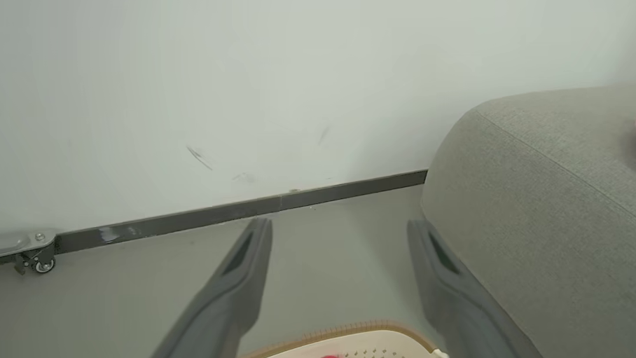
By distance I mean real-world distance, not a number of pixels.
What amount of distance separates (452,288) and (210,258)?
2.392 ft

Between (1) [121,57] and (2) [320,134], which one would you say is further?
(2) [320,134]

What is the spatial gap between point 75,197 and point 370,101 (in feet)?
2.085

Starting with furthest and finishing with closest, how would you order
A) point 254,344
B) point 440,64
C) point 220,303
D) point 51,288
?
1. point 440,64
2. point 51,288
3. point 254,344
4. point 220,303

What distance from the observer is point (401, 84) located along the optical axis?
782 mm

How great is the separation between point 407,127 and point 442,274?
817 mm

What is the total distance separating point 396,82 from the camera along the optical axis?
2.541 feet

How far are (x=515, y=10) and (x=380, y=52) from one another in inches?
12.90

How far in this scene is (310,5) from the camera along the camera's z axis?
0.639m

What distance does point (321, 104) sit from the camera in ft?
2.480

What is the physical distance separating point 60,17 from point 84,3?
0.042m

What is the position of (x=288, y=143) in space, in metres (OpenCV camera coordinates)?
(-0.064, -0.078, 0.786)

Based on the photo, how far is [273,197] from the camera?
845 millimetres

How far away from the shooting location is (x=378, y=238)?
0.800 m

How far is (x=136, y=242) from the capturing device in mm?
771

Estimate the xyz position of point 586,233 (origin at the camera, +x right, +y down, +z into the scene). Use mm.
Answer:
(318, 64, 370)

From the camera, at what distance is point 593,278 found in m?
0.357

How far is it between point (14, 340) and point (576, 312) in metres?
0.858

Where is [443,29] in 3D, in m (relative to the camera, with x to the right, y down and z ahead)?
(0.268, -0.320, 0.728)

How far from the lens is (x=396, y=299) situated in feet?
2.161

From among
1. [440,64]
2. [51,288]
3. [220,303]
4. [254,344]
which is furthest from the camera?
[440,64]

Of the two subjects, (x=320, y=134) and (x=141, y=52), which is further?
(x=320, y=134)
